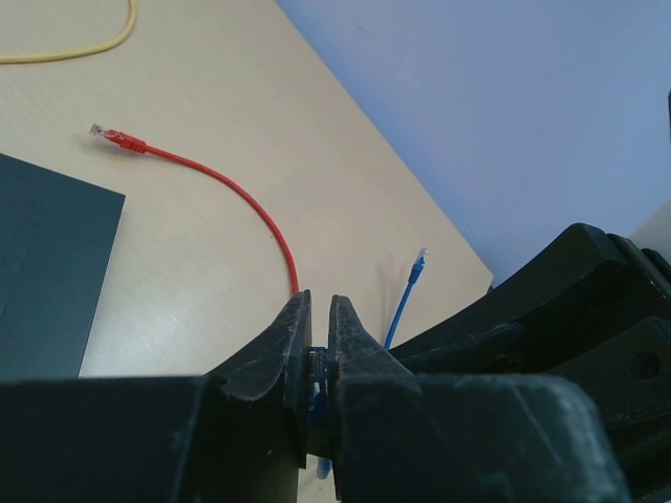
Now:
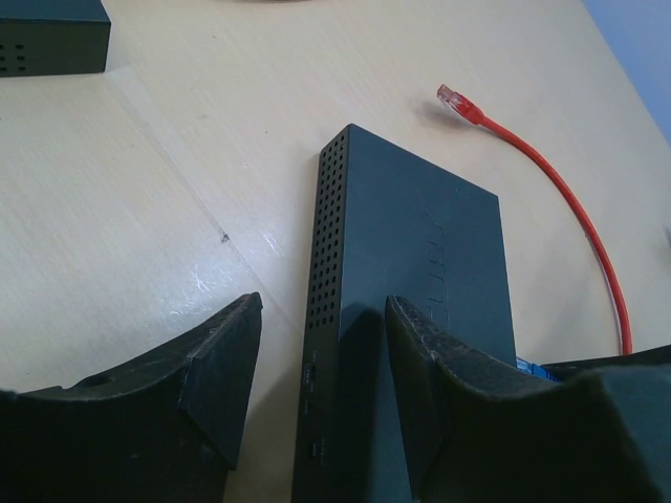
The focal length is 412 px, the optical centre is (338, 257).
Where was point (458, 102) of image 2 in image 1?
[110, 135]
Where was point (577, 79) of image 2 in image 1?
[306, 130]
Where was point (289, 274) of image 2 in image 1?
out of view
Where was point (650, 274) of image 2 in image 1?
[355, 269]
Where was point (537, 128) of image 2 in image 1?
[237, 161]
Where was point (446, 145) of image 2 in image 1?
[112, 168]
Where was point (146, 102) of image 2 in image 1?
out of view
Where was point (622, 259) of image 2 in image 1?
[319, 257]
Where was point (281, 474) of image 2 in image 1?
out of view
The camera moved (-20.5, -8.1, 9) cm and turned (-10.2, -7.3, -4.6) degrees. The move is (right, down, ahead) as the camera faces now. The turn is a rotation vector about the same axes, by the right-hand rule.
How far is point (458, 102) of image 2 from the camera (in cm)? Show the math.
Same point in image 1: (110, 135)
Lens distortion: small
Corrected for the turn = (110, 135) rotated by (10.2, 7.3, 4.6) degrees = (174, 44)
Parallax in x = 174 - 458 = -284 px
Pixels from centre = 174 - 338 = -164 px
Depth = (focal length * move right - pixels from centre * move ahead) / parallax = (412 * (-20.5) - (-164) * 9) / (-284) = (-8446 - (-1476)) / (-284) = -6970 / (-284) = 24.5 cm
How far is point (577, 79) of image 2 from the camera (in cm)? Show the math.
Same point in image 1: (306, 130)
Lens distortion: small
Corrected for the turn = (306, 130) rotated by (10.2, 7.3, 4.6) degrees = (372, 44)
Parallax in x = 372 - 577 = -205 px
Pixels from centre = 372 - 338 = 34 px
Depth = (focal length * move right - pixels from centre * move ahead) / parallax = (412 * (-20.5) - 34 * 9) / (-205) = (-8446 - 306) / (-205) = -8752 / (-205) = 42.7 cm
